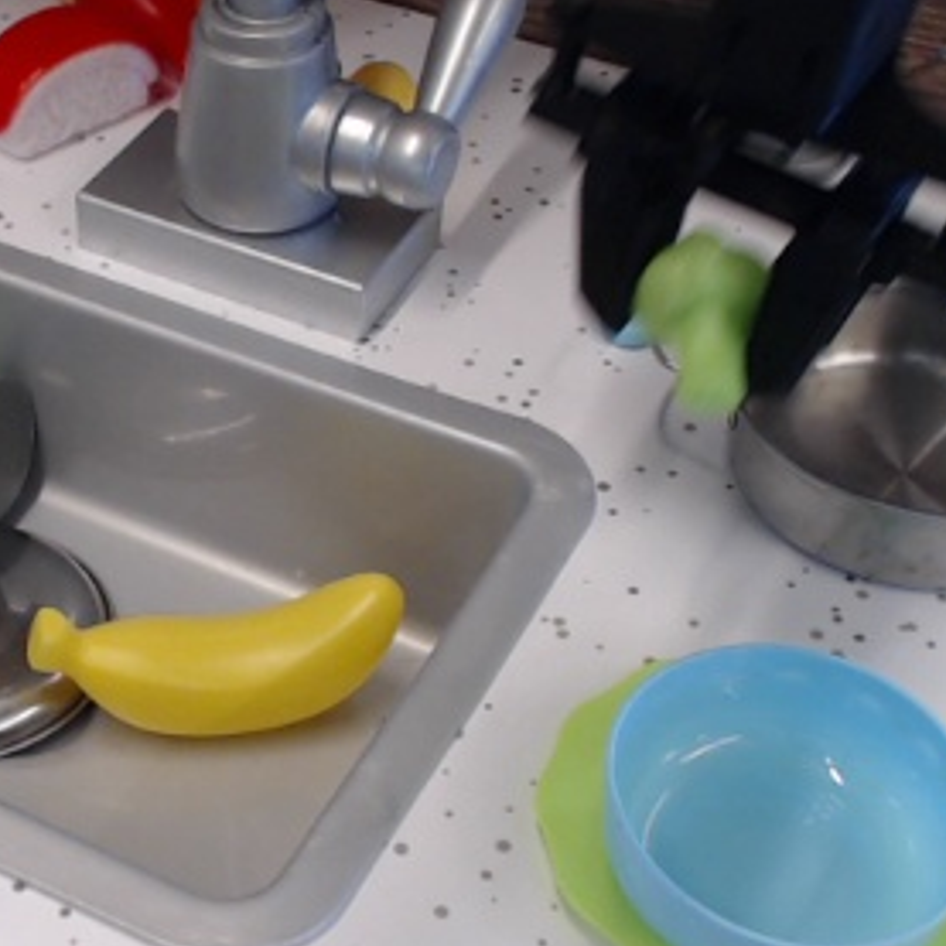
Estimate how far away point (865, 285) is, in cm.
43.7
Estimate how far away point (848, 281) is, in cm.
42.6
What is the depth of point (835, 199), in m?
0.432
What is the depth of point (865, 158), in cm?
41.2
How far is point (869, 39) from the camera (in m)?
0.411
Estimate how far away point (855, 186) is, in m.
0.423
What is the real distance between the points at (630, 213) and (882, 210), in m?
0.054
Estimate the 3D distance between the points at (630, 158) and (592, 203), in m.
0.016
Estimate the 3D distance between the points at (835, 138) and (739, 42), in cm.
2.7
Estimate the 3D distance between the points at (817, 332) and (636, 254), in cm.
4.8
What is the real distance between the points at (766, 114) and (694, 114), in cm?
3.5
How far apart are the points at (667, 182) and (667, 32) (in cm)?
3.5
